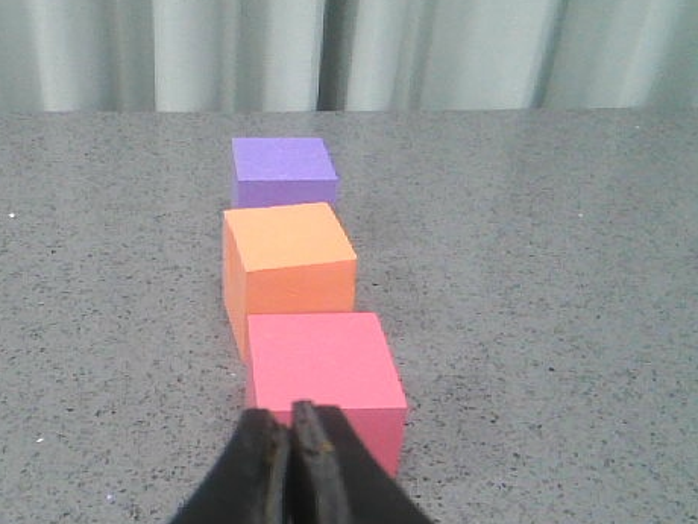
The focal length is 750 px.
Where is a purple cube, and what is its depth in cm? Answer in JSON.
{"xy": [278, 172], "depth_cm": 45.1}
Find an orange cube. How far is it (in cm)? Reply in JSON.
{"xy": [289, 255], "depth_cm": 37.4}
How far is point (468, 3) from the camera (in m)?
0.65
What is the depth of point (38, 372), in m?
0.39
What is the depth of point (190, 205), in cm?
52.9
